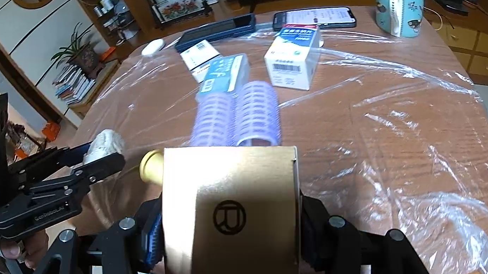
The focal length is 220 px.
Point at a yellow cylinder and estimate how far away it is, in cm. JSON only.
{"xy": [151, 169], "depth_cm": 21.1}
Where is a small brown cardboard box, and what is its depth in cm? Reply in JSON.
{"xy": [230, 216], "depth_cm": 8.6}
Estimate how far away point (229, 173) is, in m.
0.09
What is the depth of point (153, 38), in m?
1.49
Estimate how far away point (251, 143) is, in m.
0.19
